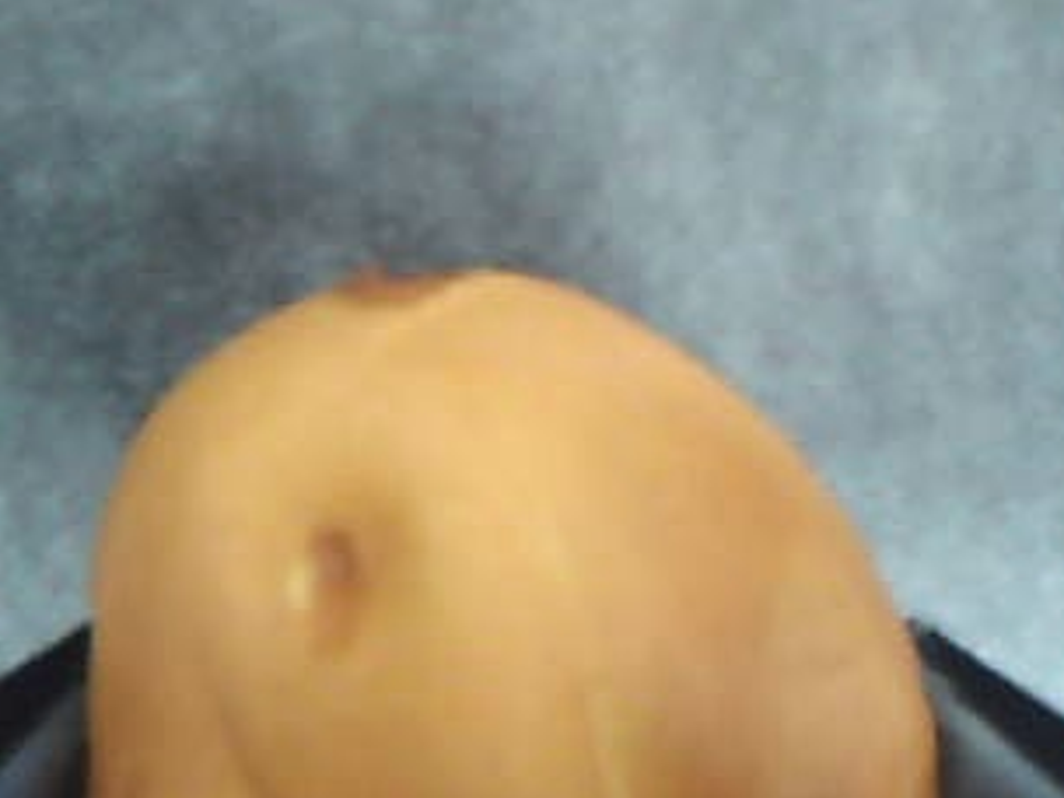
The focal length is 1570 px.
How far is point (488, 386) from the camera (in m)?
0.096
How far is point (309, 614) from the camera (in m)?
0.089
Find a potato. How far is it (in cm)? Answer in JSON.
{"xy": [512, 726], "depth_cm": 8.4}
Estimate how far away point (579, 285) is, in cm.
14.6
